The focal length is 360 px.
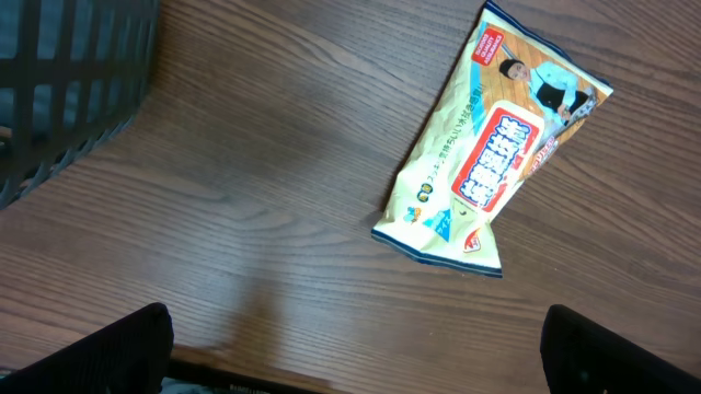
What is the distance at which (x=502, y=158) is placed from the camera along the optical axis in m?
0.310

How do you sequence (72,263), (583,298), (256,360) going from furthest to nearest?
(583,298) > (256,360) > (72,263)

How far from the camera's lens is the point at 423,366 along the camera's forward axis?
1.423ft

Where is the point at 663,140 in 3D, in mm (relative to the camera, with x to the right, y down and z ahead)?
(330, -61, 374)

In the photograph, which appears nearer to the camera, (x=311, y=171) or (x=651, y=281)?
(x=311, y=171)

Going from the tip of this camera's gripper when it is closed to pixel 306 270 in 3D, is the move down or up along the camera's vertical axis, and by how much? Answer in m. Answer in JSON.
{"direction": "down", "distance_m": 0.042}

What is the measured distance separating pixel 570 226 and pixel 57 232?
519 mm

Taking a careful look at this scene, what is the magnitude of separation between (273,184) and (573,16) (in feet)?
1.031

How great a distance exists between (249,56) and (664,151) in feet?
1.426

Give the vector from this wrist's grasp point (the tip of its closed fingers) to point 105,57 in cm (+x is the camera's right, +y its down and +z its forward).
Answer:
(-13.1, -10.9, 9.4)

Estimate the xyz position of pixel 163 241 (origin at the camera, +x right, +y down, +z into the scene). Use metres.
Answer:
(-0.181, 0.042, 0.339)

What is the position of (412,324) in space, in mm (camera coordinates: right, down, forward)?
(69, 146, 410)

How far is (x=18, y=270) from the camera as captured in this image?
1.086 ft

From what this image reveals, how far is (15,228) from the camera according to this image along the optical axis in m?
0.318

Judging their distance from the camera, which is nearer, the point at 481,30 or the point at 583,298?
the point at 481,30

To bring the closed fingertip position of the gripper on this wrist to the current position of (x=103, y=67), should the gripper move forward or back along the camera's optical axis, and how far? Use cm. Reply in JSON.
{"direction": "forward", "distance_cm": 9.3}

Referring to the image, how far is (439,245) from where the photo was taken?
33.6 cm

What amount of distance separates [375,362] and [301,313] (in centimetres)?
11.4

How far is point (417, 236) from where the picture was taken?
336 mm

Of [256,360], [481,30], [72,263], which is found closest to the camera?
[481,30]

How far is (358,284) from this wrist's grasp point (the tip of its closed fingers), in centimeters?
29.3

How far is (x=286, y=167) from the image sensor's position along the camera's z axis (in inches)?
13.03

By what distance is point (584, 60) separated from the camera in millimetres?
334

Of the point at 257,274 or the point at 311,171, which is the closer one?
the point at 311,171

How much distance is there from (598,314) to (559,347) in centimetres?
45.9

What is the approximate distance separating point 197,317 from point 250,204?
0.141 meters

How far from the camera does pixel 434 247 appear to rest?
336mm
